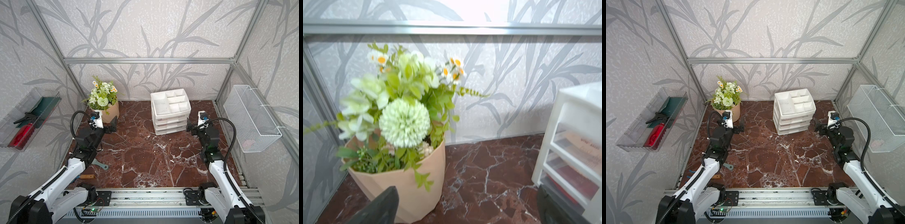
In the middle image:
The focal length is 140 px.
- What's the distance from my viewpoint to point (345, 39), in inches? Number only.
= 16.5
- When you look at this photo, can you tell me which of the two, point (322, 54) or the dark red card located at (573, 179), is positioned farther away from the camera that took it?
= point (322, 54)
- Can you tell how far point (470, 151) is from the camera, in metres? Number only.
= 0.519
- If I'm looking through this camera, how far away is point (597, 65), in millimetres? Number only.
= 516
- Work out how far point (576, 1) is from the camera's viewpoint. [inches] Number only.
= 16.5
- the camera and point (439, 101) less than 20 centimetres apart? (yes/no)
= No.
